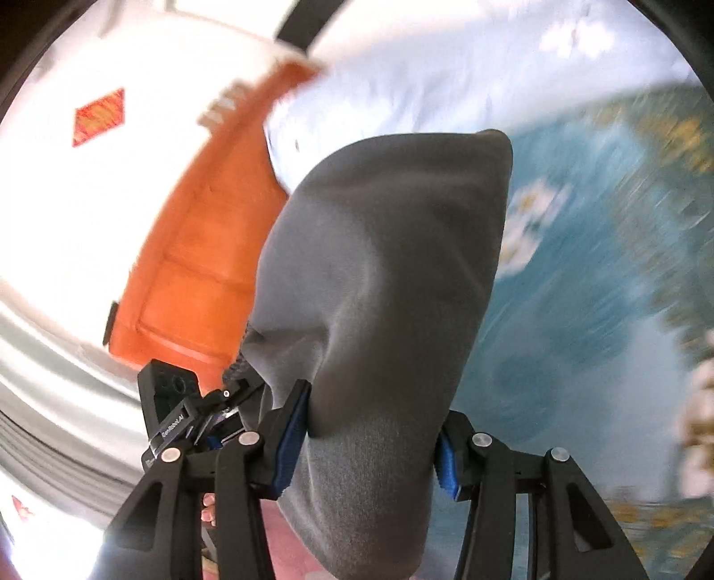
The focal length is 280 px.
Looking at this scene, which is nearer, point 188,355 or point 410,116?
point 410,116

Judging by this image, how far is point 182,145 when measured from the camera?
0.872m

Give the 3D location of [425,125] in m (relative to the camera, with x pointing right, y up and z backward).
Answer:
(0.150, 0.419, -0.513)

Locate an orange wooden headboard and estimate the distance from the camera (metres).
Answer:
(197,250), 0.869 metres

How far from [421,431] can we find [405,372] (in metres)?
0.023

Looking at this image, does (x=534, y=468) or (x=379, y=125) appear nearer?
(x=534, y=468)

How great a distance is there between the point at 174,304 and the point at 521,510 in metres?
1.090

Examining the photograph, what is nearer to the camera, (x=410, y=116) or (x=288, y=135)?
(x=410, y=116)

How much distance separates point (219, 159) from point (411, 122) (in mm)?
791

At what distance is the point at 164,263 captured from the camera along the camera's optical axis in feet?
2.657

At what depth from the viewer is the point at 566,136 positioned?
0.957 ft

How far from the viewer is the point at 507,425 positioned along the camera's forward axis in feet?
0.858

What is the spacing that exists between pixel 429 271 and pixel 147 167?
134.8 cm

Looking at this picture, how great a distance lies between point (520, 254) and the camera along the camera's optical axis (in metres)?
0.333

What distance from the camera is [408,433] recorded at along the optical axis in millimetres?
92

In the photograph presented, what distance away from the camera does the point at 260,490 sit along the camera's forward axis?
2.40 inches

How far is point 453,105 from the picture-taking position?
18.19 inches

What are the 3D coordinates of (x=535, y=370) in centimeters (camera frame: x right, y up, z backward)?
(20.1, -7.2, -26.3)
